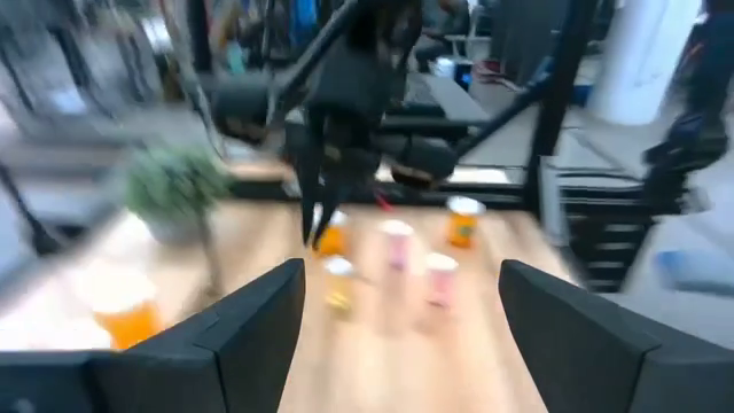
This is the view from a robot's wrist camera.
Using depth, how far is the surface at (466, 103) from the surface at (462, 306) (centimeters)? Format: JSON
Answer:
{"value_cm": 72.4}
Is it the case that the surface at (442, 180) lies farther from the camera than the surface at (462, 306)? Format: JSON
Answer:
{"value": false}
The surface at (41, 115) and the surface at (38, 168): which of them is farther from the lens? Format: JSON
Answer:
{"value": "surface at (41, 115)"}
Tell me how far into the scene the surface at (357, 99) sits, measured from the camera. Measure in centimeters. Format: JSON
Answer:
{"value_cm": 25.9}
